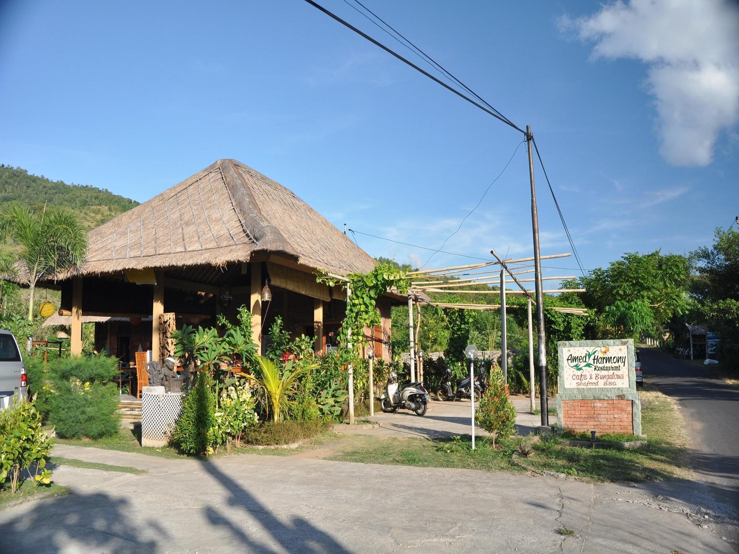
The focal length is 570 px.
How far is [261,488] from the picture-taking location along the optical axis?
265 inches

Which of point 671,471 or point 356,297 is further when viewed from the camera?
point 356,297

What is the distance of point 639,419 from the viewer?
31.9 ft

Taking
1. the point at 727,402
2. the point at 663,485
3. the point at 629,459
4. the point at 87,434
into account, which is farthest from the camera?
the point at 727,402

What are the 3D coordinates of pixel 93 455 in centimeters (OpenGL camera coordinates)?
(-422, -274, -870)

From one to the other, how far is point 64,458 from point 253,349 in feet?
10.8

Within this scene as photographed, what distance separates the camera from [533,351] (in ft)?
57.6

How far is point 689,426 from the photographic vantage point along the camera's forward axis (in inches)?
471

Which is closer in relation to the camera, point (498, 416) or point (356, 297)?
point (498, 416)

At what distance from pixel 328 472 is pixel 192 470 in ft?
6.15

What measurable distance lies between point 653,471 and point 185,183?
11.5m

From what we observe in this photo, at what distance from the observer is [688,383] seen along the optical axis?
2358 cm

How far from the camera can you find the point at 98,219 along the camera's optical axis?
1673 inches

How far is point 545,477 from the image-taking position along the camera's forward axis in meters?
7.31

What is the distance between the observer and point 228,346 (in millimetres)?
9734

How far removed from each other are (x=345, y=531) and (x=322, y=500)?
1.12 metres

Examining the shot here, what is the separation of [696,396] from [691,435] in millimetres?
8852

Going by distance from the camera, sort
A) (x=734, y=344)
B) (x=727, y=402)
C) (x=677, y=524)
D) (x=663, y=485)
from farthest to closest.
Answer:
(x=734, y=344)
(x=727, y=402)
(x=663, y=485)
(x=677, y=524)

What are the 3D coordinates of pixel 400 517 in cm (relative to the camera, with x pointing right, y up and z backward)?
(30, -236, -557)

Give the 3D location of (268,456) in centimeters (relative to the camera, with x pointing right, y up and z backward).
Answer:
(-157, -279, -883)

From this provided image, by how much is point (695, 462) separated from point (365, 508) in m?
5.43

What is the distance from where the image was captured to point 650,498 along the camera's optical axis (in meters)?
6.24

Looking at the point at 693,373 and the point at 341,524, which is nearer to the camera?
the point at 341,524
